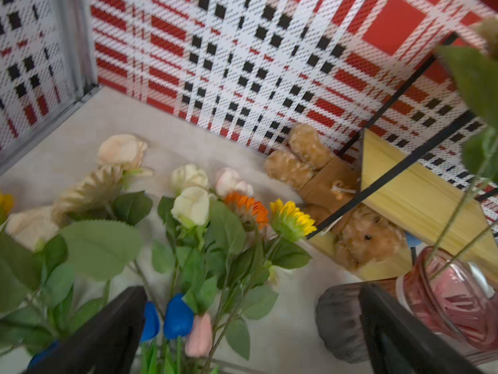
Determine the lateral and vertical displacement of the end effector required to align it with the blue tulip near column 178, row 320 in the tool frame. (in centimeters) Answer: Approximately 8.8 cm left and 19.2 cm down.
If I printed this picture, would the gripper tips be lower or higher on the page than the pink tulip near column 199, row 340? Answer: In the picture, the gripper tips appear higher than the pink tulip near column 199, row 340.
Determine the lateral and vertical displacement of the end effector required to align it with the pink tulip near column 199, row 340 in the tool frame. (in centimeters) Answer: Approximately 6.4 cm left and 21.5 cm down.
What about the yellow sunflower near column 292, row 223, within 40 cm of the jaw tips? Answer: yes
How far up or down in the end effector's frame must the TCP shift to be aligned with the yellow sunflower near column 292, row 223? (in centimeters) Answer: Move the gripper 16.5 cm down.
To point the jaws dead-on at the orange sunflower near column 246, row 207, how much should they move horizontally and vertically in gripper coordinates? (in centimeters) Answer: It's 0.8 cm left and 14.2 cm down.
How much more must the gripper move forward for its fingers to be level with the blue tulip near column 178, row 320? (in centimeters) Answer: About 10.7 cm along the axis.
